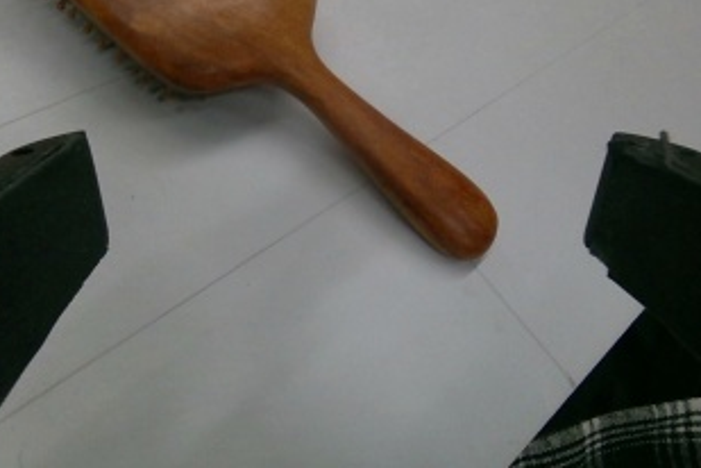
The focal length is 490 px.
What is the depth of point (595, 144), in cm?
23.8
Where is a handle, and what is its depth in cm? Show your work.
Location: (445, 207)
Edges: (299, 60), (487, 248)
Apparent size = √((487 - 299)² + (248 - 60)²) = 266 px
Physical size ≈ 10.1 cm
Distance = focal length × physical size / apparent size = 490 × 10.1 / 266 = 18.6 cm
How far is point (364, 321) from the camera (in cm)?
17.6
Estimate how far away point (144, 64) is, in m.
0.172
